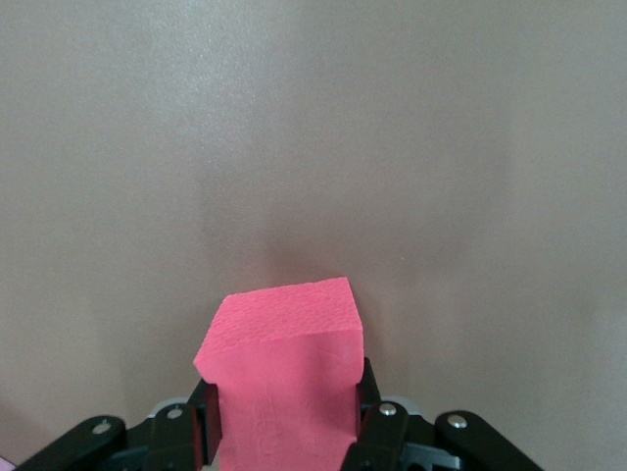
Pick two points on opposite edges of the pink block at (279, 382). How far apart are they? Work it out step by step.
True size ≈ 4.9 cm
Edges: (219, 391), (361, 370)
Size in the image = √((361 - 219)² + (391 - 370)²) = 144 px
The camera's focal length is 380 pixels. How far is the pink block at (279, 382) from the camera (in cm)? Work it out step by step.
Depth = focal length × true size / size in the image = 380 × 4.9 / 144 = 12.9 cm
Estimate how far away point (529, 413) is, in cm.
20.1
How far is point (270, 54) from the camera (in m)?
0.166
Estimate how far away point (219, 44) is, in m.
0.165
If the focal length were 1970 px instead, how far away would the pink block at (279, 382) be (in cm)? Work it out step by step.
Depth = focal length × true size / size in the image = 1970 × 4.9 / 144 = 67.0 cm
